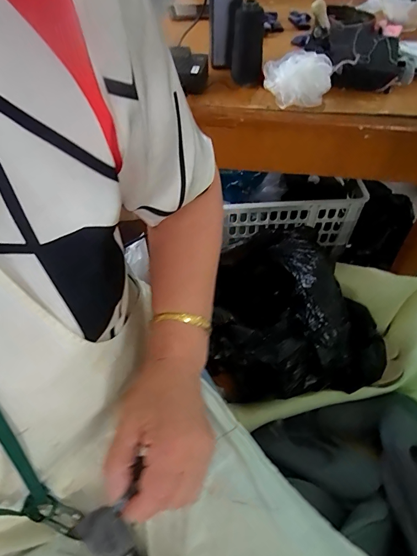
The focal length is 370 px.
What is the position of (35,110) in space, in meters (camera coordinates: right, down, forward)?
(-0.083, -0.080, 0.179)

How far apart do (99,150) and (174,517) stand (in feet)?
1.12

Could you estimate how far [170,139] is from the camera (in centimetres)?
29.0

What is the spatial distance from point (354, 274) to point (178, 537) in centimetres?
65.2

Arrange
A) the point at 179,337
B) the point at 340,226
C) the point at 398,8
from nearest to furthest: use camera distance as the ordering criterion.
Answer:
1. the point at 179,337
2. the point at 398,8
3. the point at 340,226

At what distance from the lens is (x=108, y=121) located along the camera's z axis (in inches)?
7.85

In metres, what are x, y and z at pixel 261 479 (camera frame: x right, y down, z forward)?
(0.054, 0.203, 0.375)

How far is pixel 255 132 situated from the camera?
60.1cm

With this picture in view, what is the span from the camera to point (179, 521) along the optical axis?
1.173 feet

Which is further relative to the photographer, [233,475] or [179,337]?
[233,475]

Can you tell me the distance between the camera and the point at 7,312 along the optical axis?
7.74 inches

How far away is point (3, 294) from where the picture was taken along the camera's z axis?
0.19 m

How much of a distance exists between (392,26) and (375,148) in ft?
1.19

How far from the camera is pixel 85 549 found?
381 mm

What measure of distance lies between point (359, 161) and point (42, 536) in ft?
2.06

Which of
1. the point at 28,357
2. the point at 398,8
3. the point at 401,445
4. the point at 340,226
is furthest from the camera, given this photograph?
the point at 340,226

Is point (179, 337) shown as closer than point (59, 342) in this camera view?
No

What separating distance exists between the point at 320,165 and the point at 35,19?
20.32 inches

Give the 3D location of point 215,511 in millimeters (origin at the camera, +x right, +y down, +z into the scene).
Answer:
(7, 225, 358)

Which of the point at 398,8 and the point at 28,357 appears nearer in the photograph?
the point at 28,357

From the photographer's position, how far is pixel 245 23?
1.837 ft

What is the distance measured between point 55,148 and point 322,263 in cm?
58.4

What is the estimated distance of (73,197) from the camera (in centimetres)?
20.2
